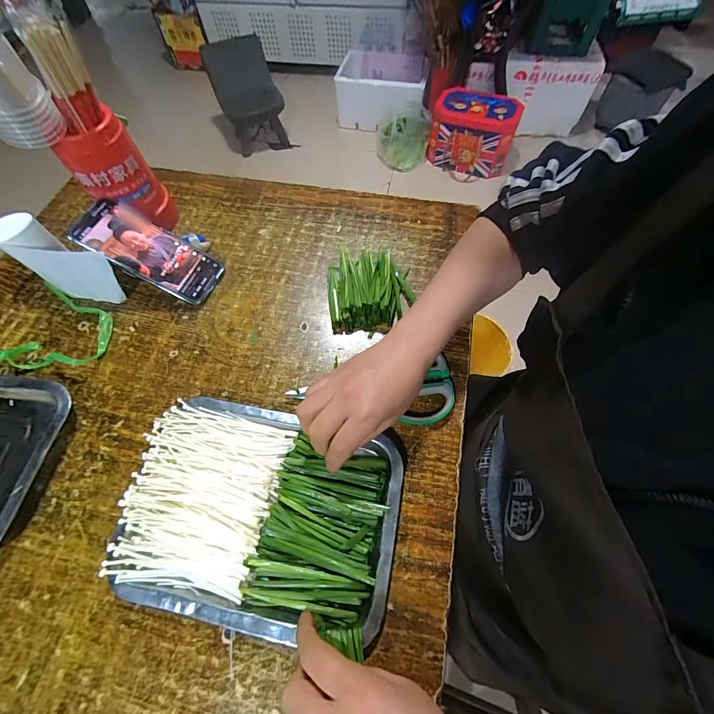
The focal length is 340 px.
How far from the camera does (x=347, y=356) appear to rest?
42.1cm

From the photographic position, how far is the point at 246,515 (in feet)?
1.074

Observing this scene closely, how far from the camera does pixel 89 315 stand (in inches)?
17.77

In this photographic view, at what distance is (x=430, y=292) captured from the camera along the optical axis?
339mm

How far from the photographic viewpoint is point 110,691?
0.282 meters

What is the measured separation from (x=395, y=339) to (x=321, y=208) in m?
0.313

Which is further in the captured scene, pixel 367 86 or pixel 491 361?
pixel 367 86

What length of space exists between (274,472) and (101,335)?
0.291 meters

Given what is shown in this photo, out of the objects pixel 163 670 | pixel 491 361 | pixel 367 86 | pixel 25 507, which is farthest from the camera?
pixel 367 86

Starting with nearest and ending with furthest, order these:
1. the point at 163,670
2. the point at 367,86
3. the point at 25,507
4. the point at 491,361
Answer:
the point at 163,670 < the point at 25,507 < the point at 491,361 < the point at 367,86

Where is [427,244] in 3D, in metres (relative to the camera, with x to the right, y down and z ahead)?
(0.102, -0.163, 0.497)

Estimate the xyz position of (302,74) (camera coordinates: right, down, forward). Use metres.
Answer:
(-0.257, -1.324, 1.612)

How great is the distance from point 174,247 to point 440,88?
4.963 ft

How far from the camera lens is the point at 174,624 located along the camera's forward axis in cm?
30.2

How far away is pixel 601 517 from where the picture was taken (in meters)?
0.195

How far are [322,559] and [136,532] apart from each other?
0.576 ft

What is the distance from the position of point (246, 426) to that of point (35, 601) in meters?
0.232

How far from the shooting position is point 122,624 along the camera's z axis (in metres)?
0.302

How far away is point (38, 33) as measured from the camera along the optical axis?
1.063ft

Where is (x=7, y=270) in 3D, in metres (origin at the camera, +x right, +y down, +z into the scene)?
(-0.497, -0.123, 0.490)

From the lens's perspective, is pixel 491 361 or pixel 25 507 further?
pixel 491 361

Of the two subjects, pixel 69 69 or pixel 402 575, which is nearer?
pixel 402 575

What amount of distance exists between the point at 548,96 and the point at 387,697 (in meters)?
1.835
